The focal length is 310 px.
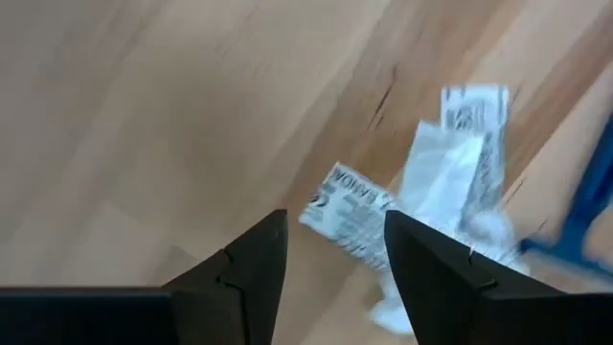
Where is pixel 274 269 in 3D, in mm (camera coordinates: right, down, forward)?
(-9, 26, 86)

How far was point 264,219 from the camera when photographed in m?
0.10

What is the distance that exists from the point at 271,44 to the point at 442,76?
0.225ft

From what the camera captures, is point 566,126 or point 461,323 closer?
point 461,323

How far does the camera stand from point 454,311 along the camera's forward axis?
2.52 inches

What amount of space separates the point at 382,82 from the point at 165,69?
0.272 ft

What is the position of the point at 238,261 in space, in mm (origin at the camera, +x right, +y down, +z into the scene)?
(-16, 19, 69)

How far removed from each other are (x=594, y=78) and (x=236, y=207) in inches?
6.20

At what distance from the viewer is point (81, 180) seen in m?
0.12

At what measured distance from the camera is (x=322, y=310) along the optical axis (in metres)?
0.13

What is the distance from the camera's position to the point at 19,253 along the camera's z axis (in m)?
0.12

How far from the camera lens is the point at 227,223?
0.409 ft

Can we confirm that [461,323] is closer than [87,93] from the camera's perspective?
Yes

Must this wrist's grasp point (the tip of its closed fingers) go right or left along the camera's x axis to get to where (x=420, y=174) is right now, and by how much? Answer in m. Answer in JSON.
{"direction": "right", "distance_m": 0.035}

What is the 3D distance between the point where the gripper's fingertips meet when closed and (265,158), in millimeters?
39

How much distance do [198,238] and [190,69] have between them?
0.215ft

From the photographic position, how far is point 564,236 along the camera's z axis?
0.14 m

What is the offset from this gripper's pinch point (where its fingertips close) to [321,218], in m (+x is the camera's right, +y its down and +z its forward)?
(-0.005, -0.001, 0.018)

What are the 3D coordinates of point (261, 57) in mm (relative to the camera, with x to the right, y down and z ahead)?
(-18, -44, 117)

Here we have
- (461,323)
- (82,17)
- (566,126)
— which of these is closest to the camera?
(461,323)

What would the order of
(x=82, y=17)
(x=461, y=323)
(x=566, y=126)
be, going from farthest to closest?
(x=566, y=126)
(x=82, y=17)
(x=461, y=323)

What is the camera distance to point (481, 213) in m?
0.13

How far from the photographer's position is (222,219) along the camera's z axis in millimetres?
124

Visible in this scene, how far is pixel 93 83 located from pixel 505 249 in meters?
0.18

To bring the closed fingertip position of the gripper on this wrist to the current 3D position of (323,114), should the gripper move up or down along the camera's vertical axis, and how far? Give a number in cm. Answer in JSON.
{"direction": "up", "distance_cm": 4.3}

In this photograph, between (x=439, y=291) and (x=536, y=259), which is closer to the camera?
(x=439, y=291)

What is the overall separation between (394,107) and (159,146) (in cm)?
9.3
